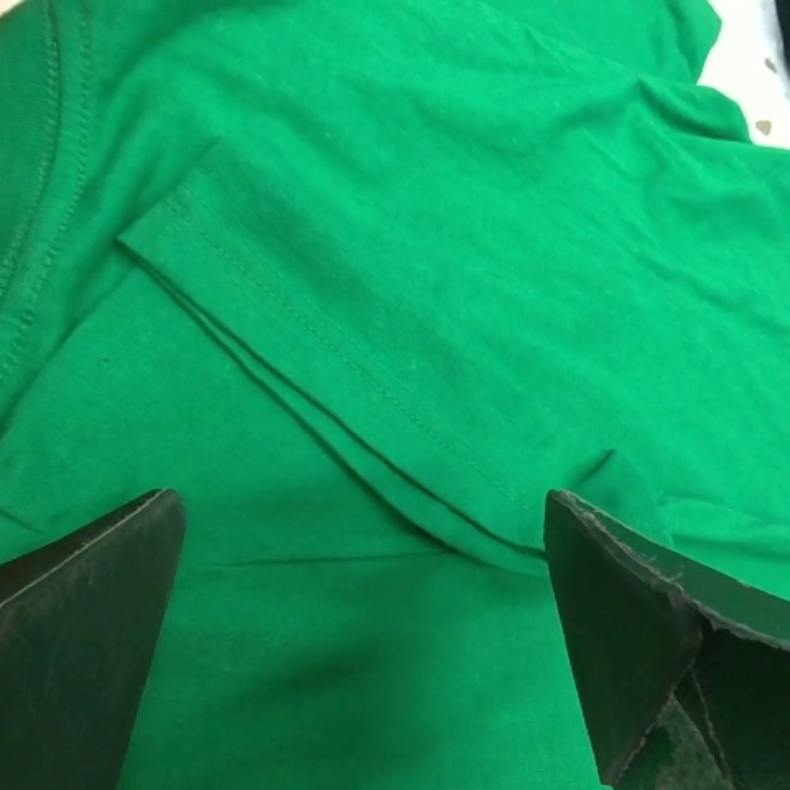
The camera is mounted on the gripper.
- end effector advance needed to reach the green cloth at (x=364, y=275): 2.8 in
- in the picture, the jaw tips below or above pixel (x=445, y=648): above
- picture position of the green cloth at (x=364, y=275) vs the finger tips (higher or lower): higher
